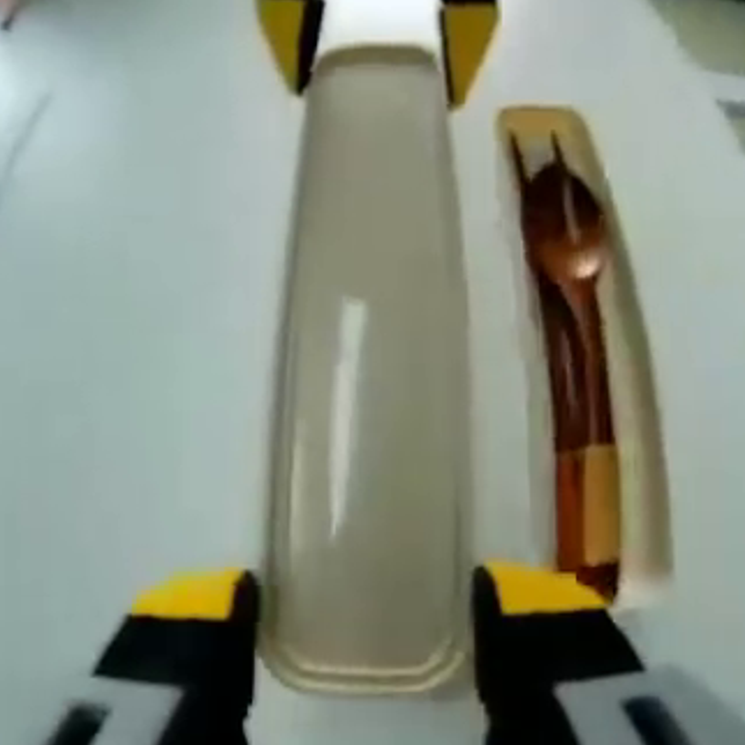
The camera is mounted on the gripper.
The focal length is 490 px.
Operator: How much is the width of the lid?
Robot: 53 millimetres
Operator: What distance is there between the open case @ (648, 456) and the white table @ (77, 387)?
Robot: 278 millimetres
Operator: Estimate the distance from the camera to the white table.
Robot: 229 millimetres
